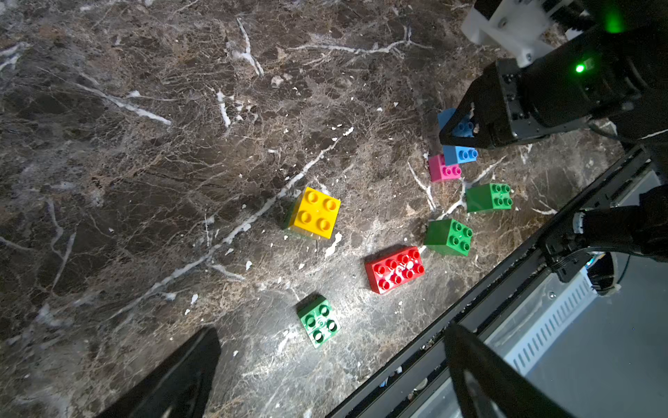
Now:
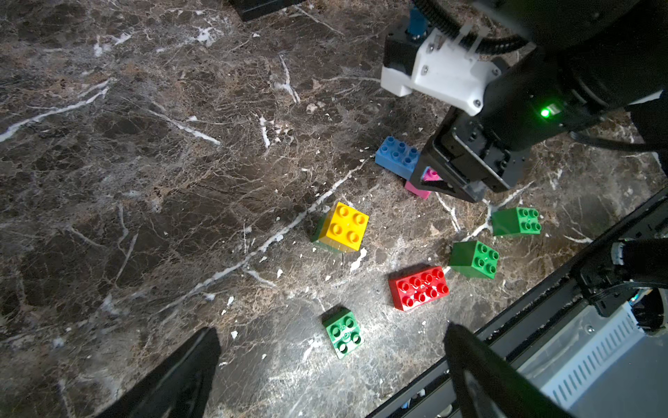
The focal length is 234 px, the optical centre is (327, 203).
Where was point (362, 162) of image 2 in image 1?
[335, 141]
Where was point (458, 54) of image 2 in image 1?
moved
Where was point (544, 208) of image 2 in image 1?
[514, 183]
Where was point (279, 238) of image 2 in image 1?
[246, 228]
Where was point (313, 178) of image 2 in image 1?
[282, 160]
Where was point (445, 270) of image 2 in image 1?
[420, 249]
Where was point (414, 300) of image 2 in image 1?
[391, 282]
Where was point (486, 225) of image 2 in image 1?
[461, 202]
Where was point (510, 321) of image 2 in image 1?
[482, 294]
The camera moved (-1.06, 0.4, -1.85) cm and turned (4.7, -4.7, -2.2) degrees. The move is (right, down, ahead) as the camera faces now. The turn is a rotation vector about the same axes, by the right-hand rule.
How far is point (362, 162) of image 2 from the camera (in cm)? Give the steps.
Match in image 1: (335, 141)
Lens distortion: small
Corrected for the turn = (335, 141) rotated by (-4.7, 4.7, 2.2) degrees = (356, 162)
Shift in x = 356 - 362 = -6 px, too small to triangulate
Depth by eye ≈ 31.0 cm
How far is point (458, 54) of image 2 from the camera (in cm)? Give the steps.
Match in image 1: it moved, so can't triangulate
Depth by eye ≈ 17.4 cm
